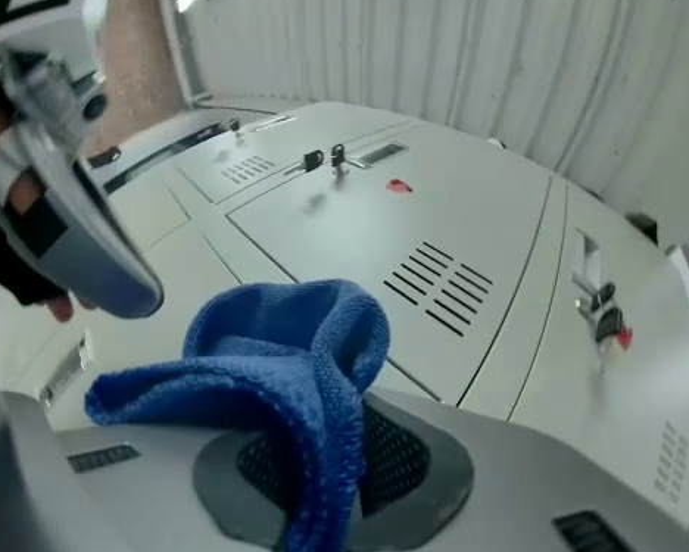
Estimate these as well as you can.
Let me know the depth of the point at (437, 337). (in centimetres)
13.3 centimeters
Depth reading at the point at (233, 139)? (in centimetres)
37.6 centimeters
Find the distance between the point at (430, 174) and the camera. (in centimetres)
25.8 centimeters
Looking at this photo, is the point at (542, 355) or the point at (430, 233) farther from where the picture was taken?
The point at (430, 233)
